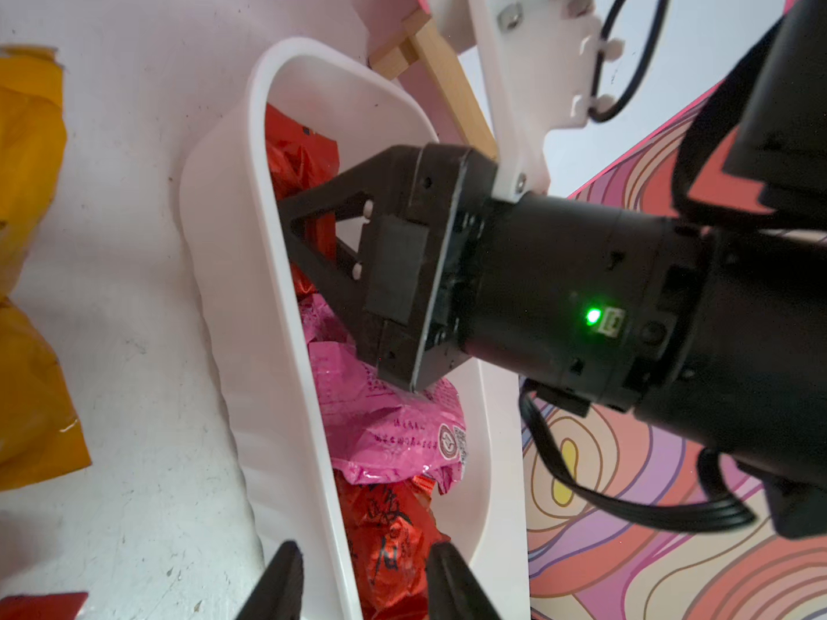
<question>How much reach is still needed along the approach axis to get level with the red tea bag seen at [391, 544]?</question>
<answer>I'd say 4.4 cm.</answer>
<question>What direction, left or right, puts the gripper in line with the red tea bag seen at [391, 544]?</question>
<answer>Pretty sure it's right.</answer>
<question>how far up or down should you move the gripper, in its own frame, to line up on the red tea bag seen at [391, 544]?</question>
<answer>Go 5.0 cm down.</answer>
